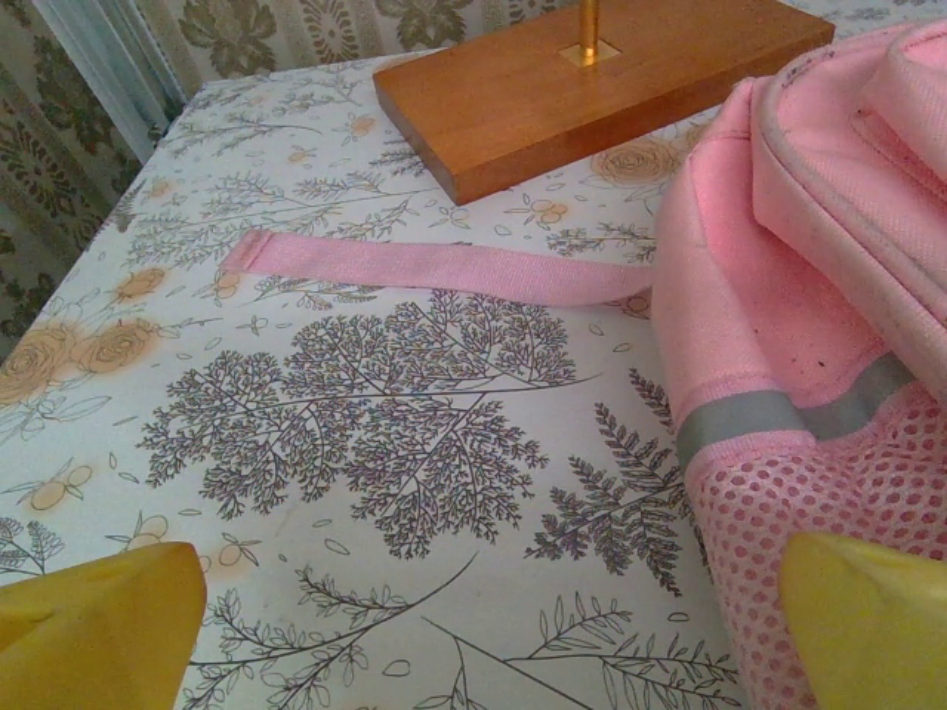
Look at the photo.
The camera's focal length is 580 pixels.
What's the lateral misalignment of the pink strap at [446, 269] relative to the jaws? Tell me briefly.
Maybe 1.6 centimetres to the left.

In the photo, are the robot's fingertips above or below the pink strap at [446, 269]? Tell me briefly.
In the photo, the robot's fingertips are below the pink strap at [446, 269].

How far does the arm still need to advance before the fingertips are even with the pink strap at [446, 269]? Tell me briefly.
15.9 centimetres in the pointing direction.

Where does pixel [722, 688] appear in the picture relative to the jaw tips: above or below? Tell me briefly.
Pixel [722, 688] appears below the jaw tips in the picture.

